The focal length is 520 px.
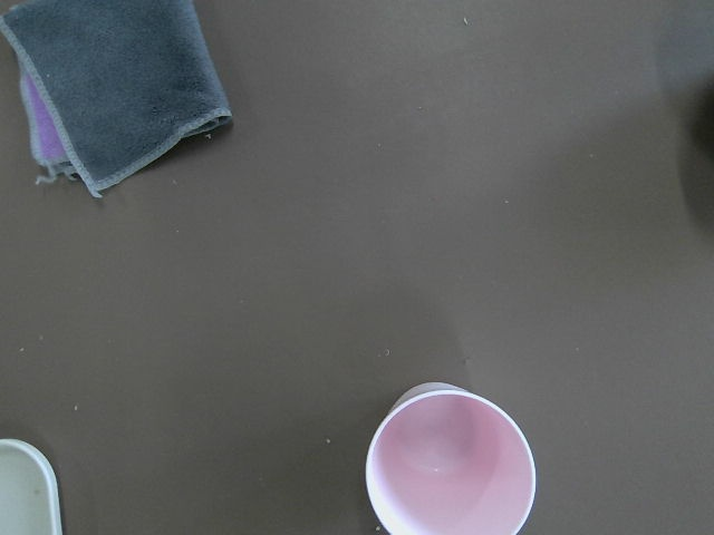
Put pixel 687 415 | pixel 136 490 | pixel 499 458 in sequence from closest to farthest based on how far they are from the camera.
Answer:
pixel 499 458 < pixel 687 415 < pixel 136 490

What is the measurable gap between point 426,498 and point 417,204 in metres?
0.171

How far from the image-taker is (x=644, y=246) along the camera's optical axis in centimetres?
31.1

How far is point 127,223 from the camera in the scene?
336 millimetres

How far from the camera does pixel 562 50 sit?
0.320 meters

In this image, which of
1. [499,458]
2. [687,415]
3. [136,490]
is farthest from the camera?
[136,490]

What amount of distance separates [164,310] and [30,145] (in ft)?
0.475

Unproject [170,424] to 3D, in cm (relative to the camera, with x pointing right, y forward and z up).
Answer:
(-12.0, 32.8, -10.1)

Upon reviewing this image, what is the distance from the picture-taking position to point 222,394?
326 mm

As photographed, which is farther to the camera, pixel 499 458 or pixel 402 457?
pixel 402 457

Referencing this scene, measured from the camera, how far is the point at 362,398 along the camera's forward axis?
0.319m

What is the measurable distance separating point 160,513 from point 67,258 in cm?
17.5

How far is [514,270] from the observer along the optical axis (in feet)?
1.038

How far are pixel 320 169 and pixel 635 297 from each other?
207 millimetres

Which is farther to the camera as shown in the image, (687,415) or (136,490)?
(136,490)

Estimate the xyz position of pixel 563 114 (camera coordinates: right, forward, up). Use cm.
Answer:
(12.7, 31.9, 9.4)

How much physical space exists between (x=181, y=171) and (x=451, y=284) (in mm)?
188

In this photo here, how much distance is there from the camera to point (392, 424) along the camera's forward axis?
313mm

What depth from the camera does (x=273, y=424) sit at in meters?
0.323

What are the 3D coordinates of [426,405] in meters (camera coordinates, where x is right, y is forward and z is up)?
(0.041, 0.313, -0.085)

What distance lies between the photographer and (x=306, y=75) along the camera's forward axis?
332mm

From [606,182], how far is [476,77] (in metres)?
0.103
